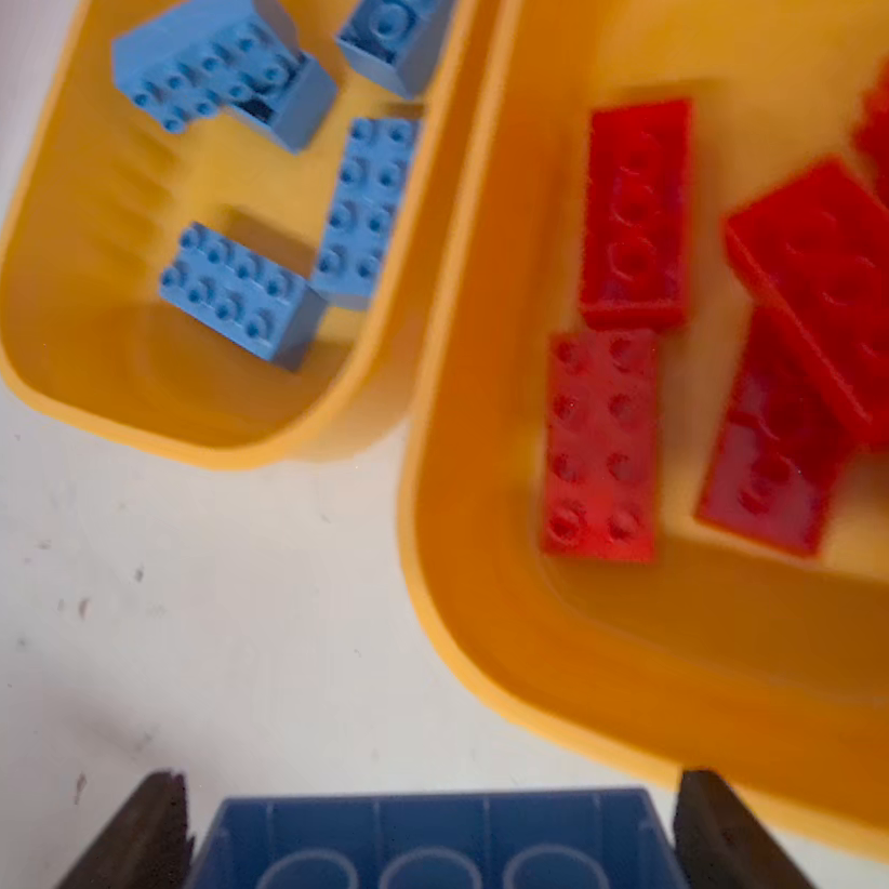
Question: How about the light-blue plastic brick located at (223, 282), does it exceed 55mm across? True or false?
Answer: False.

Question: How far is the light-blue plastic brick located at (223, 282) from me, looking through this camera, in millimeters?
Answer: About 279mm.

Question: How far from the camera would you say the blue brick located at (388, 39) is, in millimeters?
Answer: About 270mm.

